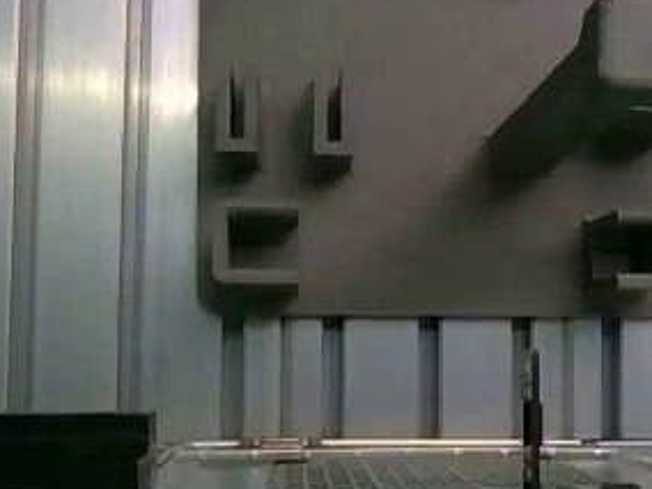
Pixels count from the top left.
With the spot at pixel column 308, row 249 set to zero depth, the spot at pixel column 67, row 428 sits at -13.8 cm.
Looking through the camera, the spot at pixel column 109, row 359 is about 36.6 cm away.
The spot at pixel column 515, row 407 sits 36.9 cm from the camera.
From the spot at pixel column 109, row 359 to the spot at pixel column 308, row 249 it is 8.8 cm.
